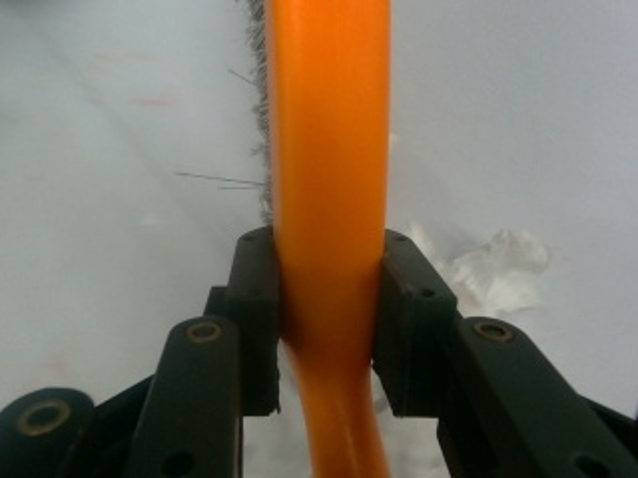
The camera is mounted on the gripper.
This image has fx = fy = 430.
distance camera pixel x=381, y=351
=> Roughly 8.9 cm from the viewpoint.
what depth is pixel x=319, y=359 at
=> Approximately 9.1 cm.
Depth reading at pixel x=298, y=305?
=> 9.0 cm from the camera.
Which is at a greater distance from the camera, pixel x=246, y=345 or pixel x=579, y=56?
=> pixel x=579, y=56
